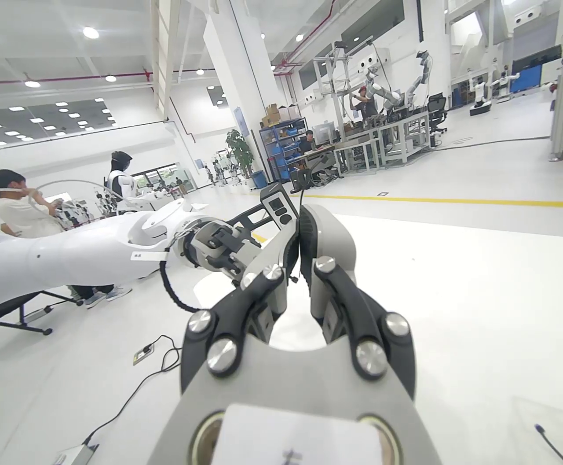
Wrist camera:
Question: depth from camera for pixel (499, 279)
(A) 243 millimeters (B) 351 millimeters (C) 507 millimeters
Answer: B

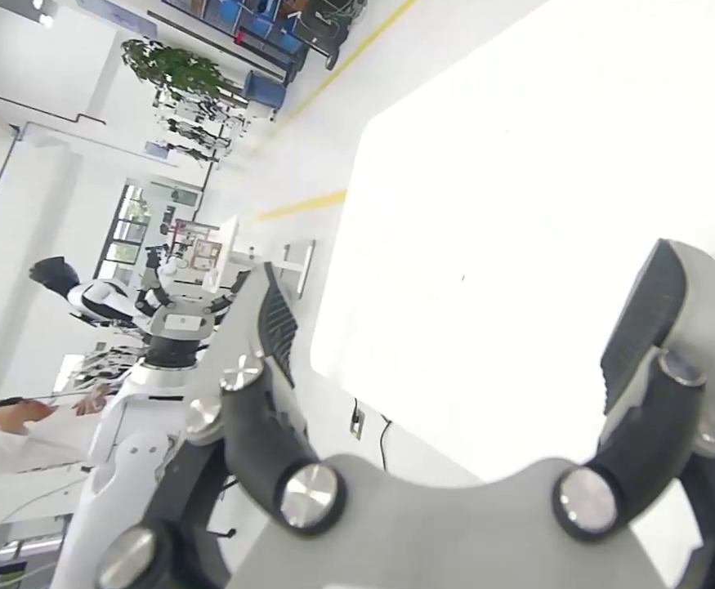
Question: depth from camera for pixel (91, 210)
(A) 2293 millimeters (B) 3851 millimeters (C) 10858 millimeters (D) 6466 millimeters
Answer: D

